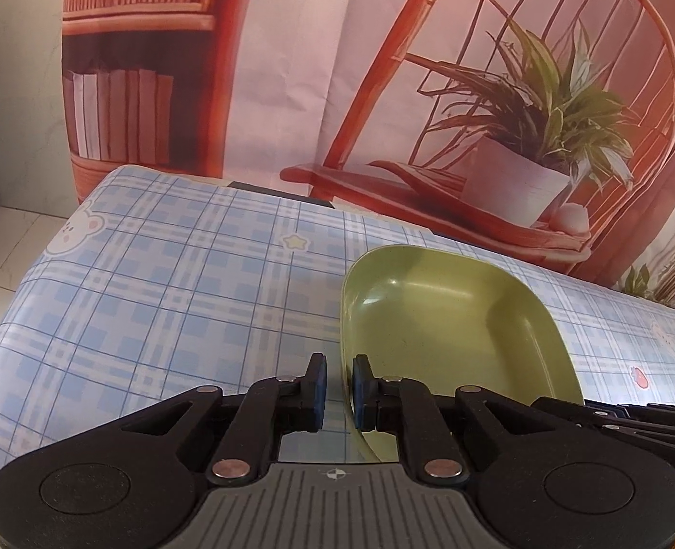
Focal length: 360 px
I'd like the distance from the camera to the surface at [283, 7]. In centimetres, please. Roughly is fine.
24 centimetres
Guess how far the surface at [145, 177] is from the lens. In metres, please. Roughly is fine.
0.26 metres
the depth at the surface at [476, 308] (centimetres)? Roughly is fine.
23 centimetres
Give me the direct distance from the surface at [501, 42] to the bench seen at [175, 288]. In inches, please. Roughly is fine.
13 inches
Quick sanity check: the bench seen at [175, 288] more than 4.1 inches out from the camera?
Yes
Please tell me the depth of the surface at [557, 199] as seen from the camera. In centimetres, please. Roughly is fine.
39 centimetres
